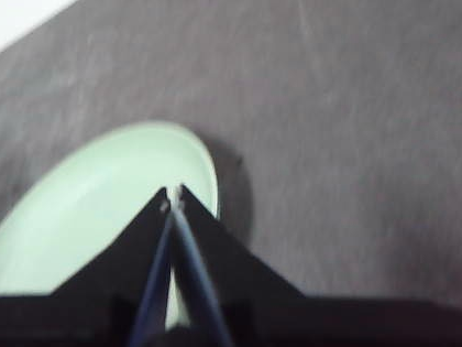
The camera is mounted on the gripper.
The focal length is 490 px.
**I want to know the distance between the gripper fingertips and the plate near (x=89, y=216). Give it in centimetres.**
approx. 24 centimetres

